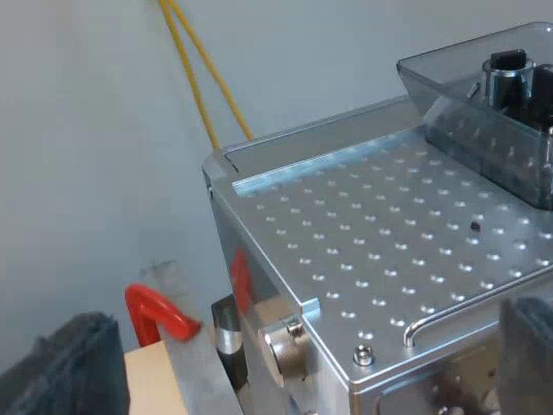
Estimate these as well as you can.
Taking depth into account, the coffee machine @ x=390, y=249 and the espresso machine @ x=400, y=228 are 2.1 centimeters apart.
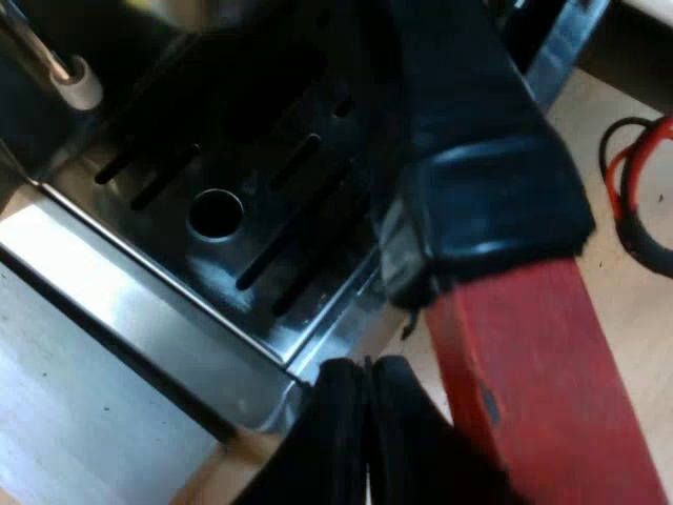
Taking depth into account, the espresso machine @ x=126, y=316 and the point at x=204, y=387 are 3.6 centimeters apart.
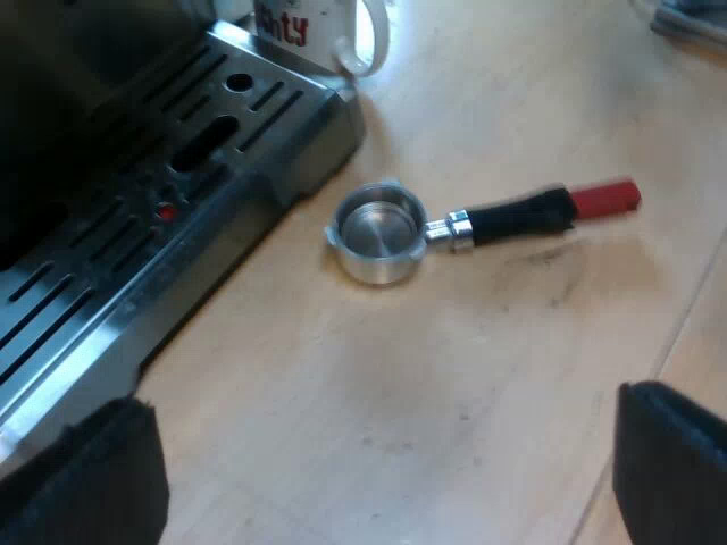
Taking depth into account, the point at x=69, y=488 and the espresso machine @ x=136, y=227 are 32.4 centimeters apart.
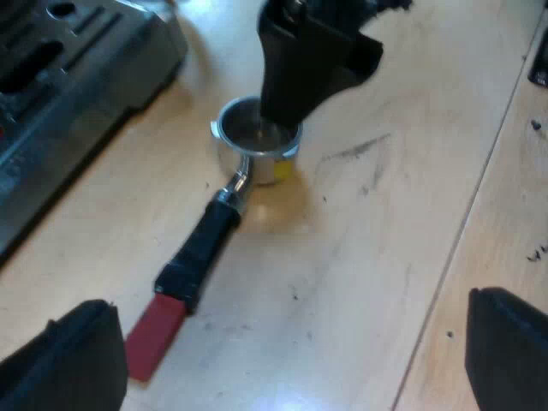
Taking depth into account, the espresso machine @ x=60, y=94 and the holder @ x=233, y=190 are 12.4 centimeters apart.
